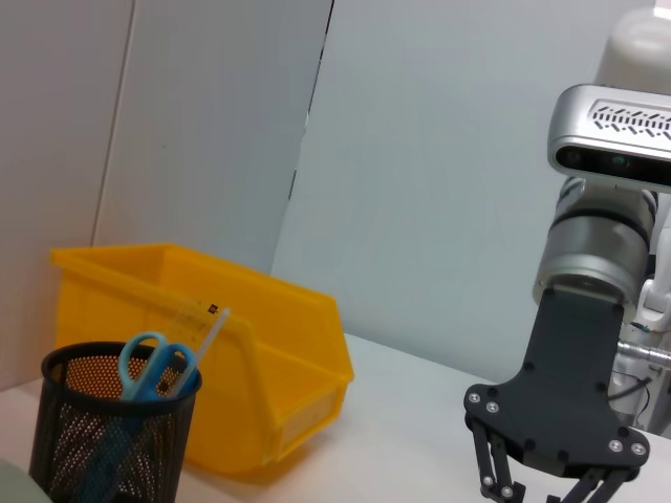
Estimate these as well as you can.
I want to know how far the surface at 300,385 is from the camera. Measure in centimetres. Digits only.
55.2

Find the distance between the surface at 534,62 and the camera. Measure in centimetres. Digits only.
80.9

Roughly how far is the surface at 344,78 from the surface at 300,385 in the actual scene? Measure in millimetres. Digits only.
493

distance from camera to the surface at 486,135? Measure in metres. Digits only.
0.835

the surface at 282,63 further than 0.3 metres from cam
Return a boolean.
true

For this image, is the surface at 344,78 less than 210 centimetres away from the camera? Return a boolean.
true

